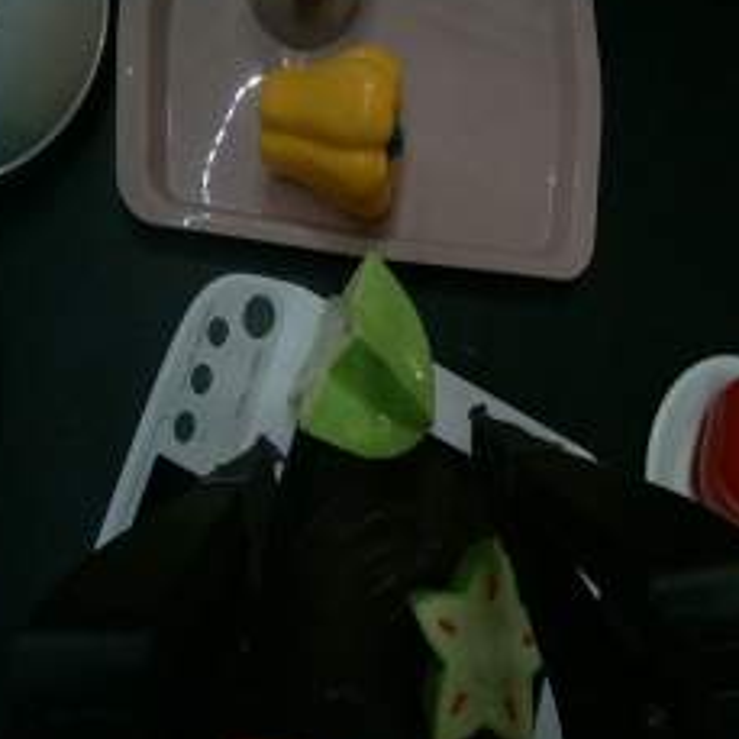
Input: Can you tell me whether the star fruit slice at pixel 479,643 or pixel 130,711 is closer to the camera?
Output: Pixel 130,711.
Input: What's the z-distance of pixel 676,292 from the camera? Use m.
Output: 0.244 metres.
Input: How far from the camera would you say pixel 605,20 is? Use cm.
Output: 25.1 centimetres.
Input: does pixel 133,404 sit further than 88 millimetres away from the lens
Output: Yes.
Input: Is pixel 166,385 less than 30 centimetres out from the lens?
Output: Yes.
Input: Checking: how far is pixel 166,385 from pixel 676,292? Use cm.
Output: 23.3 centimetres.
